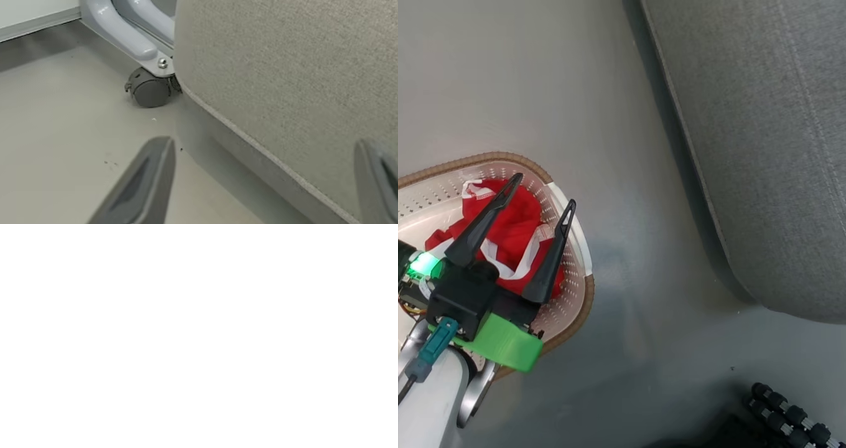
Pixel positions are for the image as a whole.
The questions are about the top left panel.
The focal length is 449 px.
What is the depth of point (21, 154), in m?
0.545
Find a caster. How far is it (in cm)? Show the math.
Location: (147, 85)
Edge pixels: (134, 70), (167, 103)
Apparent size = sqrt((167 - 134)^2 + (103 - 70)^2) = 47 px
Actual size ≈ 6.5 cm
Depth = focal length * actual size / apparent size = 449 * 6.5 / 47 = 62.1 cm
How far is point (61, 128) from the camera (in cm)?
58.7
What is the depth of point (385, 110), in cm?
33.1
